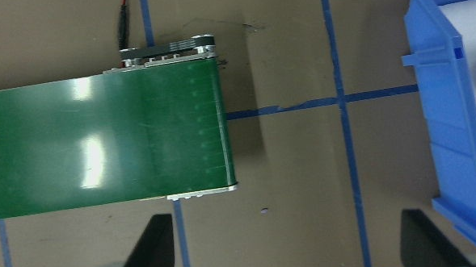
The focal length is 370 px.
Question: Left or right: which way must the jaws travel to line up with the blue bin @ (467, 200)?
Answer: That's right.

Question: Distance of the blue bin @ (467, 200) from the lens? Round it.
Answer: Roughly 41 cm.

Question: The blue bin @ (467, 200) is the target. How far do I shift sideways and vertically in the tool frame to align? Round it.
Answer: It's 22 cm to the right and 9 cm down.

